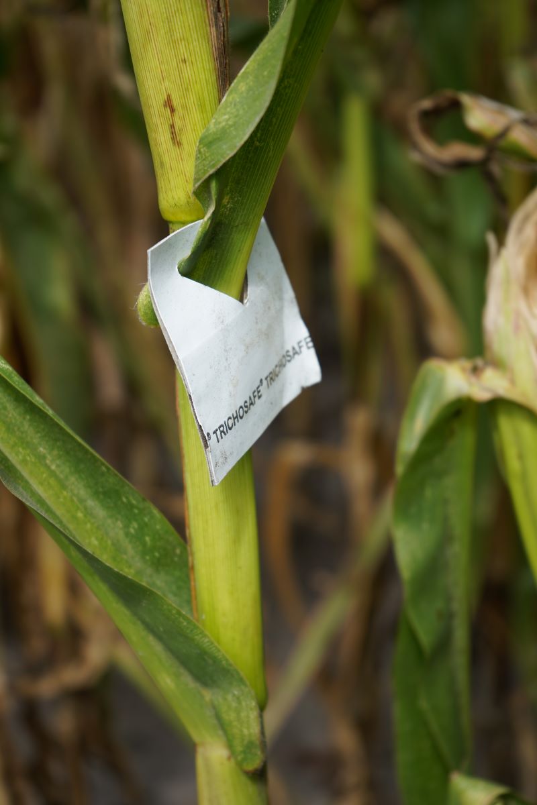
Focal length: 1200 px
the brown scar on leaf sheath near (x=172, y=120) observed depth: 0.348 meters
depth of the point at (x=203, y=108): 0.349 meters
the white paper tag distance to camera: 0.365 meters
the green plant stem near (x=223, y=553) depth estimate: 0.376 meters
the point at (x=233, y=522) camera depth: 0.375 meters
